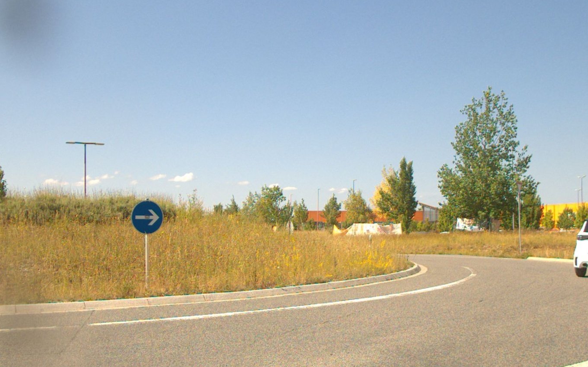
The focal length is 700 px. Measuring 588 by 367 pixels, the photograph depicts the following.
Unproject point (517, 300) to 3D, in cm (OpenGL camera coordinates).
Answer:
(379, -189, -1194)

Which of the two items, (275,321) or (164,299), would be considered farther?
(164,299)

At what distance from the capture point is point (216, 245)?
17227 mm

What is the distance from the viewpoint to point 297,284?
13.3 meters

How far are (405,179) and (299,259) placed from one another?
4390cm

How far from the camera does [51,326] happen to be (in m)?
8.96

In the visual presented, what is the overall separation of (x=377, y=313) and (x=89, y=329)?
4094mm

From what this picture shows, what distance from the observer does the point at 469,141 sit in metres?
53.6

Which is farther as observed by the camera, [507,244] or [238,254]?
[507,244]

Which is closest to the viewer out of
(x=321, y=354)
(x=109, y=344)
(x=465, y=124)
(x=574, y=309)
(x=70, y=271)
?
(x=321, y=354)

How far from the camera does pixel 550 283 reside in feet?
50.0

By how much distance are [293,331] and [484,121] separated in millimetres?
44565

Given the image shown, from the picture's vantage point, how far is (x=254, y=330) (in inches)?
341

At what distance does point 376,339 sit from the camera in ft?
26.6

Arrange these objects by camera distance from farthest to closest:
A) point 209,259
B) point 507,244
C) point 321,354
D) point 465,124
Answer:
point 465,124
point 507,244
point 209,259
point 321,354

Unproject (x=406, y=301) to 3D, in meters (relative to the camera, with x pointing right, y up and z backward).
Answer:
(1.86, -1.88, -11.62)

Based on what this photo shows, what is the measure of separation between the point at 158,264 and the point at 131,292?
2125 millimetres

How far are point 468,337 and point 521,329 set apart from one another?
3.05 ft

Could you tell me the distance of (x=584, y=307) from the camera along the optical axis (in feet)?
35.9

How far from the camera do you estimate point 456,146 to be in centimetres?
5413

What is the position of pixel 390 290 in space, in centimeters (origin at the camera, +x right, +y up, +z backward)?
(186, -197, -1350)

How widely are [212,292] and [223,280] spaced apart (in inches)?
18.7

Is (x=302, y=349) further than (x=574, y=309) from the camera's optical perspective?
No
